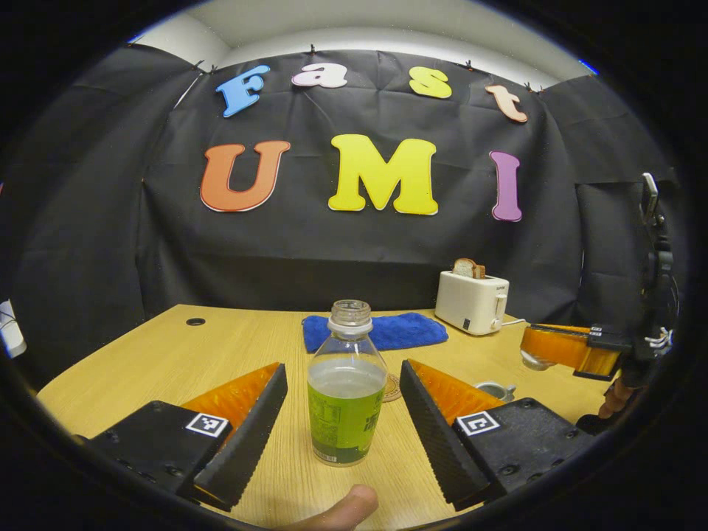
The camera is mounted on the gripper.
Q1. Guess how far the spot at (418, 252) is from the lens. (in inches) Return JSON.
A1. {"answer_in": 26.0}

Q2. Depth comparison between the spot at (206, 405) and the spot at (285, 313): which is farther? Return JSON.
A2. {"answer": "spot at (285, 313)"}

Q3. I need the actual distance from the spot at (285, 313) to the spot at (194, 170), not the on-screen one. (in inches) Return JSON.
A3. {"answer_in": 23.7}

Q4. Range to the spot at (290, 141) (inches)? Return JSON.
A4. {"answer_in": 24.5}

Q5. What depth does the camera see the spot at (361, 299) at (inches)? Return JSON.
A5. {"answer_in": 26.0}

Q6. I need to know if the spot at (194, 170) is closer than 12 inches to the camera. Return JSON.
A6. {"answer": false}

Q7. Please give distance of the spot at (418, 252) from the spot at (206, 405). (in inches) Return JSON.
A7. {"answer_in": 25.4}

